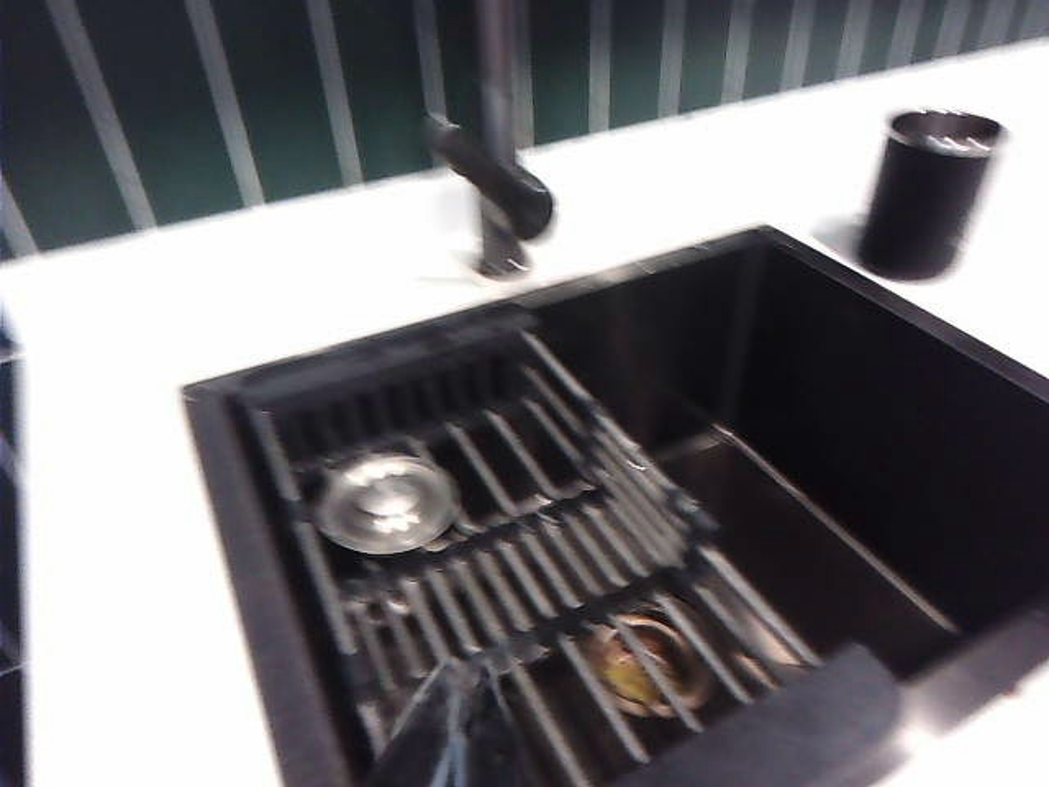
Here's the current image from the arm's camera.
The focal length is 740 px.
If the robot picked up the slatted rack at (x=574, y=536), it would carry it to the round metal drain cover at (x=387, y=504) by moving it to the left in the frame.
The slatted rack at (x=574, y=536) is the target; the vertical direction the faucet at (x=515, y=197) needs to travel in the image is down.
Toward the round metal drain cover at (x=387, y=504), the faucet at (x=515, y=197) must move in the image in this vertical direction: down.
